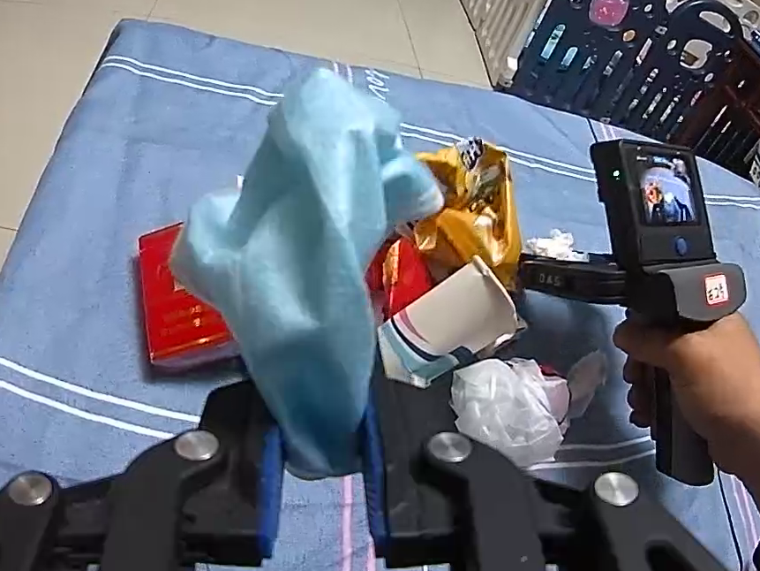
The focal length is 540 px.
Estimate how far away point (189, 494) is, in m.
0.071
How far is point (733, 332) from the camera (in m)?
0.243
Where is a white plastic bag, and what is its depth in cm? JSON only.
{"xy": [505, 410], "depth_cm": 28.0}
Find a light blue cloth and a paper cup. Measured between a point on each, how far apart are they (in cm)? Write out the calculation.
Light blue cloth: pixel (306, 251), depth ≈ 8.3 cm
Paper cup: pixel (456, 313), depth ≈ 28.0 cm
Gap in the image plane ≈ 8.9 cm
Depth gap = 28.0 - 8.3 = 19.7 cm
Distance = √(gap in the image plane² + depth gap²) = √(8.9² + 19.7²) = 21.6 cm
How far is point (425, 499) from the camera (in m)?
0.070
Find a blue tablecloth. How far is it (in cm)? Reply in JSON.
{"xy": [50, 375], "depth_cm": 27.4}
